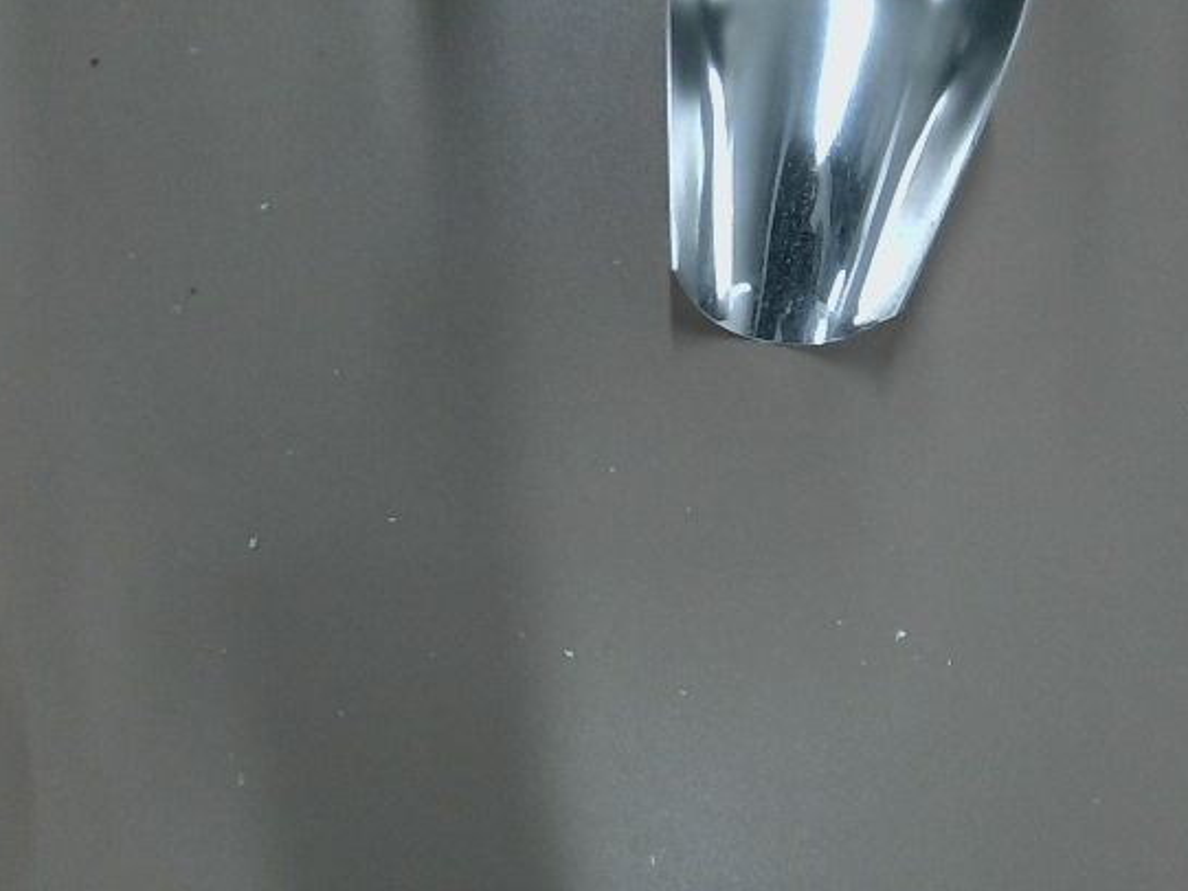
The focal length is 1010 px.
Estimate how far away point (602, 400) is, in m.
0.31
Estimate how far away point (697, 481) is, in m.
0.31
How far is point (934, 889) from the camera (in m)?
0.32
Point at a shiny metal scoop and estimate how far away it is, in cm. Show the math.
Pixel: (835, 71)
Opposite edges: (670, 144), (973, 144)
Size in the image = 973 - 670 = 303 px
Actual size ≈ 8.5 cm
Distance = focal length * actual size / size in the image = 1010 * 8.5 / 303 = 28.3 cm
